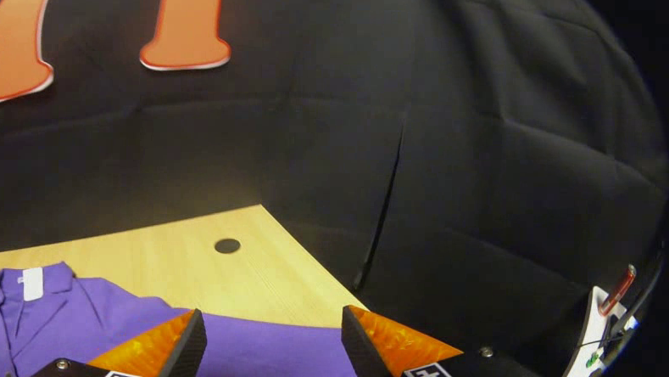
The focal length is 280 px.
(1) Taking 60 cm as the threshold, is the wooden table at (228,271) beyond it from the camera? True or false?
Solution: False.
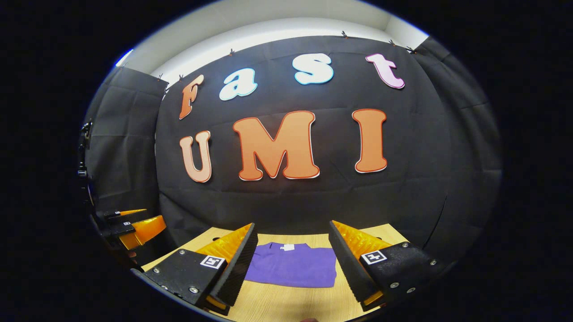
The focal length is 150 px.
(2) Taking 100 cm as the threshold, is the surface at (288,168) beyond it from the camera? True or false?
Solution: False.
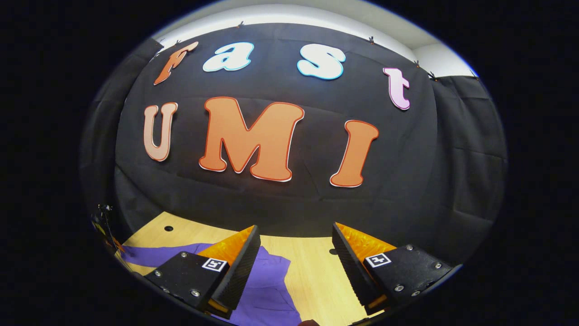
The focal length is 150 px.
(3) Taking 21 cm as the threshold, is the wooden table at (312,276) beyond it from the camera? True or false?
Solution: True.
